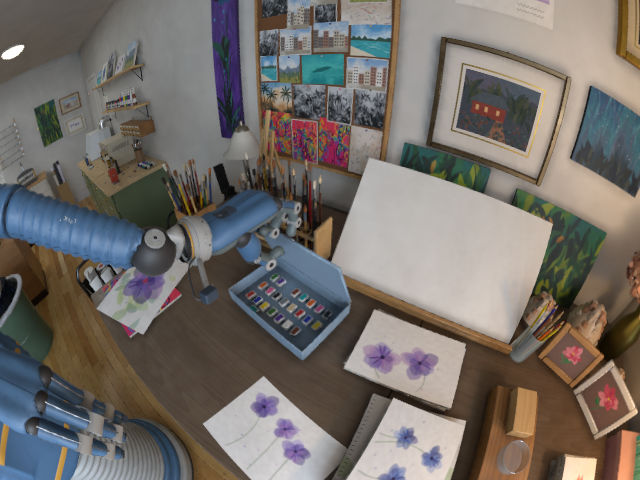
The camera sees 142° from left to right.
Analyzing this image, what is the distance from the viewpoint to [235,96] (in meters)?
1.14

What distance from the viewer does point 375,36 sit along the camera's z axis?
68.1cm

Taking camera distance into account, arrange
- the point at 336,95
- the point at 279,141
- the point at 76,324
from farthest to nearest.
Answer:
the point at 76,324 > the point at 279,141 > the point at 336,95

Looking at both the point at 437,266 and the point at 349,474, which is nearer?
the point at 349,474

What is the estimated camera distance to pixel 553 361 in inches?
19.81

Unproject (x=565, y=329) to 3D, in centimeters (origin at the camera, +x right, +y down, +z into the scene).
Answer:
(71.8, 26.2, 47.9)

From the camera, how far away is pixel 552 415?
394 mm

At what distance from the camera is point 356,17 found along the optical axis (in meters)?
0.66

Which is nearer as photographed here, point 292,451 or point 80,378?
point 292,451

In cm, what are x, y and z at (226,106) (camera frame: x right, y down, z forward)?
(-50.7, -72.4, 121.0)

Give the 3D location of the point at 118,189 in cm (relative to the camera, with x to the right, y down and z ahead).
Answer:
(-164.6, -41.2, 163.5)

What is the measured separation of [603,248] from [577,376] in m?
0.51

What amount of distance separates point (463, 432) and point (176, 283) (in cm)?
94.8

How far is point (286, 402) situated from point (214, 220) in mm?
437

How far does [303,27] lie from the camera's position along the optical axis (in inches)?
30.47

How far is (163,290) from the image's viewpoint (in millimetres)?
749

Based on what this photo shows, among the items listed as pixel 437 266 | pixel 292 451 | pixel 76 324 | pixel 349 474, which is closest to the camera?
pixel 349 474

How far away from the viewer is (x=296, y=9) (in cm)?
73.4

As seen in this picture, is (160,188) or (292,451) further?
(160,188)

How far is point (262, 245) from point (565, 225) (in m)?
1.14

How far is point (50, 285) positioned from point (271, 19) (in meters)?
3.43

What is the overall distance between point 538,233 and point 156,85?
7.963ft

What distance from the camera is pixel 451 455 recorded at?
0.36 m
